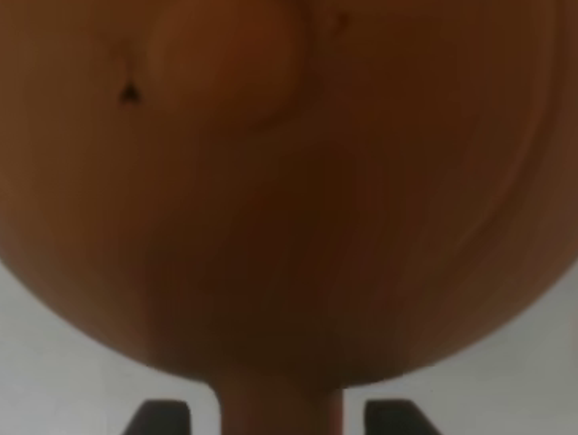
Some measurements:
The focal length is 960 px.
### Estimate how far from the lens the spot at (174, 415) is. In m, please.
0.114 m.

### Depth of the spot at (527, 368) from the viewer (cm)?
17.1 cm.

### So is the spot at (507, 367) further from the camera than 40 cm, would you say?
No.

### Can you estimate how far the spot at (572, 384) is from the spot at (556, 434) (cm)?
1.0 cm.

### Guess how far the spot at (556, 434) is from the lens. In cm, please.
17.5 cm.

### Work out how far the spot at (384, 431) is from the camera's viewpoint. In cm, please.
11.0 cm.

